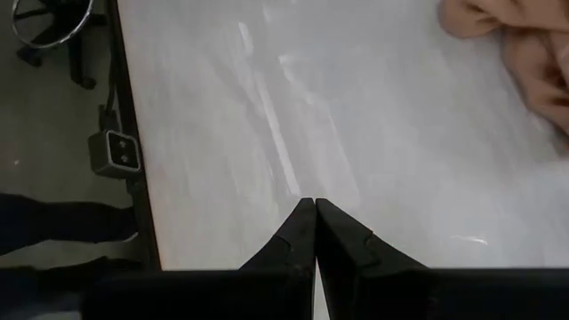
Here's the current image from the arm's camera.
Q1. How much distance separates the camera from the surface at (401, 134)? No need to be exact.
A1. 12 inches

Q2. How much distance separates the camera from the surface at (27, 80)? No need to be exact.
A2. 61 inches

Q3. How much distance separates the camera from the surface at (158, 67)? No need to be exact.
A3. 15 inches

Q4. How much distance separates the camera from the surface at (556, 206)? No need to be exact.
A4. 11 inches

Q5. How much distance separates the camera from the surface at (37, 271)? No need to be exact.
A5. 32 inches

